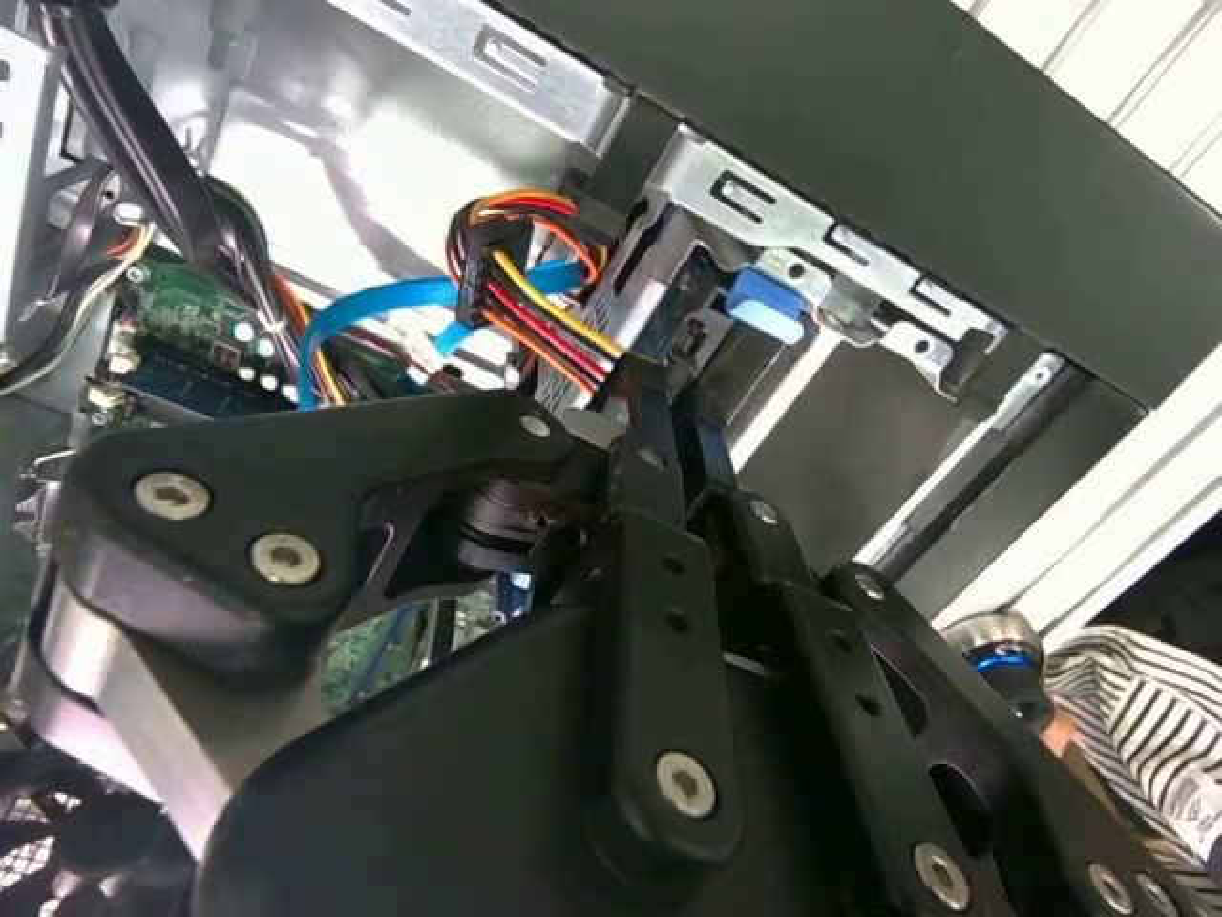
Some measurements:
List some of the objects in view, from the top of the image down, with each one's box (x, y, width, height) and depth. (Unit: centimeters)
- black cable bundle: [34, 0, 340, 397]; 19.1 cm
- black cable bundle: [0, 170, 113, 227]; 22.6 cm
- multicolored power cable: [447, 189, 177, 205]; 15.8 cm
- blue flat cable: [298, 260, 286, 151]; 21.1 cm
- green circuit board: [130, 260, 130, 111]; 29.7 cm
- blue flat cable: [433, 321, 41, 36]; 25.2 cm
- green circuit board: [323, 588, 181, 125]; 40.8 cm

